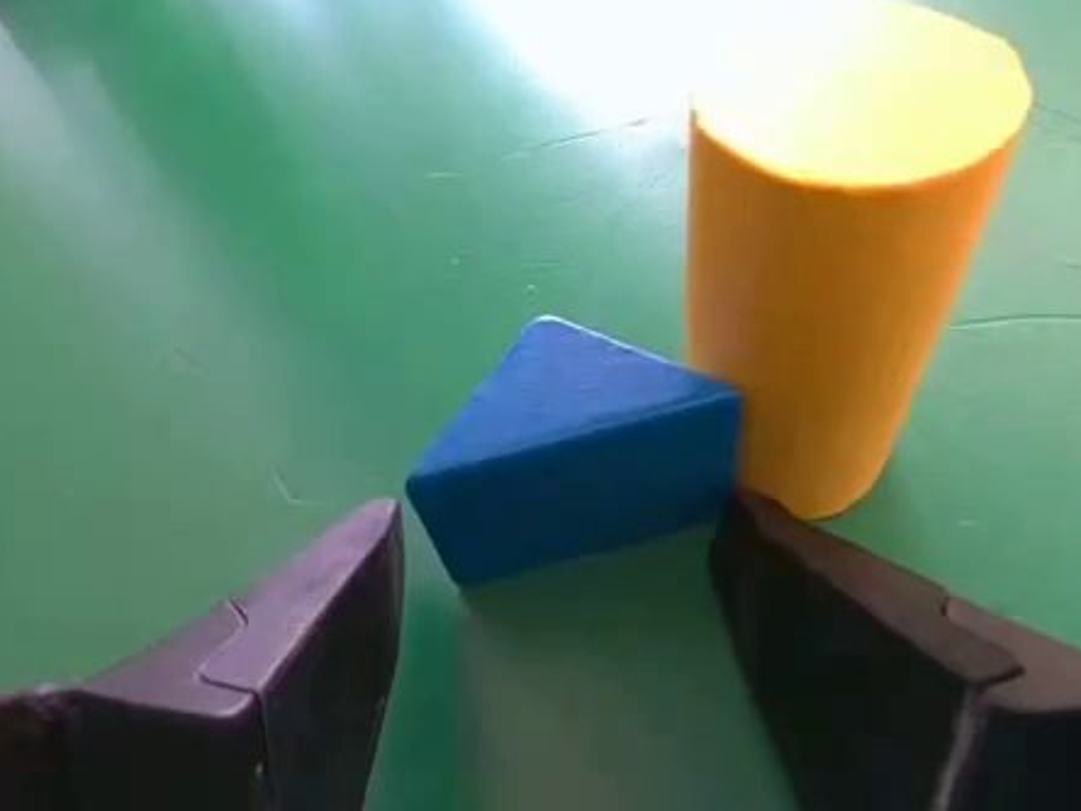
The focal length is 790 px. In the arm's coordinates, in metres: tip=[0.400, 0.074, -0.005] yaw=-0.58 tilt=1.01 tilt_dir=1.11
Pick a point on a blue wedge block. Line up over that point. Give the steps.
Blue wedge block: pixel (568, 451)
Going straight down, the gripper lands at: (573, 526)
Gap right in the picture ≈ 0.002 m
Gap up in the picture ≈ 0.001 m
Picture right, in the arm's axes = (cos(yaw), sin(yaw)) = (cos(-0.58), sin(-0.58)) = (0.836, -0.548)
Picture up, in the arm's axes = (-sin(yaw), cos(yaw)) = (0.548, 0.836)
Move = gap right × picture right + gap up × picture up = 0.002 × (0.836, -0.548) + 0.001 × (0.548, 0.836) = (0.002, 0.000) m
Target = tip + move = (0.400, 0.074) + (0.002, 0.000) = (0.402, 0.074) m
Distance to move = √(0.002² + 0.000²) = 0.002 m
Lined up to begin with (within 0.02 m)? 0.002 < 0.02, so yes
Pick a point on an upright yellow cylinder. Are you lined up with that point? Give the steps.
Upright yellow cylinder: pixel (848, 244)
Going straight down, the gripper lands at: (573, 526)
Gap right in the picture ≈ 0.031 m
Gap up in the picture ≈ 0.002 m
Picture right, in the arm's axes = (cos(yaw), sin(yaw)) = (cos(-0.58), sin(-0.58)) = (0.836, -0.548)
Picture up, in the arm's axes = (-sin(yaw), cos(yaw)) = (0.548, 0.836)
Move = gap right × picture right + gap up × picture up = 0.031 × (0.836, -0.548) + 0.002 × (0.548, 0.836) = (0.027, -0.015) m
Target = tip + move = (0.400, 0.074) + (0.027, -0.015) = (0.427, 0.059) m
Distance to move = √(0.027² + (-0.015)²) = 0.031 m
Lined up (within 0.02 m)? 0.031 ≥ 0.02, so no
